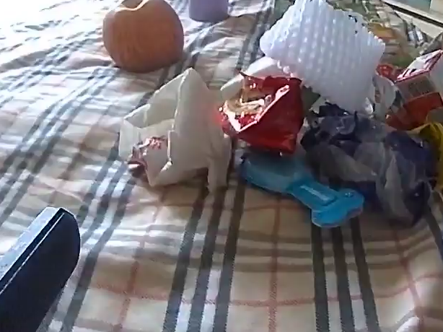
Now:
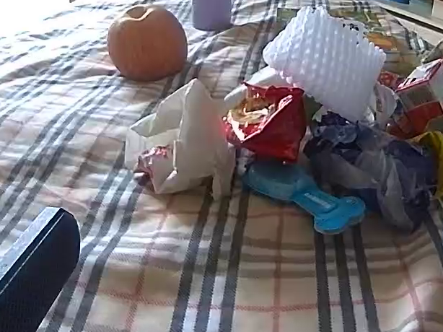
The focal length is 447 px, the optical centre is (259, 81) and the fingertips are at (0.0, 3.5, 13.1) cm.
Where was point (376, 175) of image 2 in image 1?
[375, 167]
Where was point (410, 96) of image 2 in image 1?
[409, 87]
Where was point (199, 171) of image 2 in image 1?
[194, 162]
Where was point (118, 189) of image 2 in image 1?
[112, 181]
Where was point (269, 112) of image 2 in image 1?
[266, 103]
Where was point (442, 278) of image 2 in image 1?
[442, 273]
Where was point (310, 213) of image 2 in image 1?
[307, 206]
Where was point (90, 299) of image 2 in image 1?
[82, 293]
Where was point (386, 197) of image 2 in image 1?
[385, 190]
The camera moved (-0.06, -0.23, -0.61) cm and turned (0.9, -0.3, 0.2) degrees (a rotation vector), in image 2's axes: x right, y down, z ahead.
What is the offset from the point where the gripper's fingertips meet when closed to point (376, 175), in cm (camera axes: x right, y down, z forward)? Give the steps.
In image 1: (375, 167)
Lens distortion: small
Corrected for the turn = (375, 167) rotated by (-0.9, 0.3, -0.2) degrees = (378, 174)
Shift in x = 378 - 376 = 2 px, too small to triangulate
Depth by eye ≈ 27.8 cm
Right of the camera ≈ 7.6 cm
Down from the camera ≈ 6.1 cm
Offset = (right, down, depth) - fingertips = (7.6, 6.1, 27.8) - (0.0, 3.5, 13.1) = (7.6, 2.6, 14.7) cm
Between the fingers? no
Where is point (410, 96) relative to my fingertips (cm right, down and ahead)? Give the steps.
In image 1: (409, 87)
Lens distortion: small
Corrected for the turn = (409, 87) rotated by (-0.9, 0.3, -0.2) degrees = (412, 94)
Shift in x = 412 - 410 = 2 px, too small to triangulate
Depth by eye ≈ 33.3 cm
Right of the camera ≈ 11.7 cm
Down from the camera ≈ 1.2 cm
Offset = (right, down, depth) - fingertips = (11.7, 1.2, 33.3) - (0.0, 3.5, 13.1) = (11.7, -2.3, 20.2) cm
Between the fingers? no
